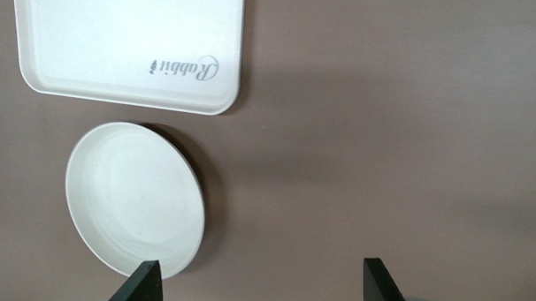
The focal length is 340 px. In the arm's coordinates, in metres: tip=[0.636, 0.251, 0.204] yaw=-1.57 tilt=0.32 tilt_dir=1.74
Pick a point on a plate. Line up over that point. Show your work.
Plate: pixel (134, 196)
Spot straight below the gripper: (333, 166)
Error right in the picture ≈ -0.255 m
Error up in the picture ≈ -0.056 m
Picture right, in the arm's axes = (cos(yaw), sin(yaw)) = (cos(-1.57), sin(-1.57)) = (0.001, -1.000)
Picture up, in the arm's axes = (-sin(yaw), cos(yaw)) = (1.000, 0.001)
Move = error right · picture right + error up · picture up = -0.255 · (0.001, -1.000) + (-0.056) · (1.000, 0.001) = (-0.056, 0.255) m
Goal = tip + move = (0.636, 0.251) + (-0.056, 0.255) = (0.580, 0.506) m
Length of the move = √((-0.056)² + 0.255²) = 0.261 m
Already lined up (within 0.02 m)? 0.261 ≥ 0.02, so no
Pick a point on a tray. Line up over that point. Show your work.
Tray: pixel (130, 11)
Spot straight below the gripper: (333, 166)
Error right in the picture ≈ -0.234 m
Error up in the picture ≈ 0.168 m
Picture right, in the arm's axes = (cos(yaw), sin(yaw)) = (cos(-1.57), sin(-1.57)) = (0.001, -1.000)
Picture up, in the arm's axes = (-sin(yaw), cos(yaw)) = (1.000, 0.001)
Move = error right · picture right + error up · picture up = -0.234 · (0.001, -1.000) + 0.168 · (1.000, 0.001) = (0.168, 0.234) m
Goal = tip + move = (0.636, 0.251) + (0.168, 0.234) = (0.804, 0.485) m
Length of the move = √(0.168² + 0.234²) = 0.288 m
Already lined up (within 0.02 m)? 0.288 ≥ 0.02, so no
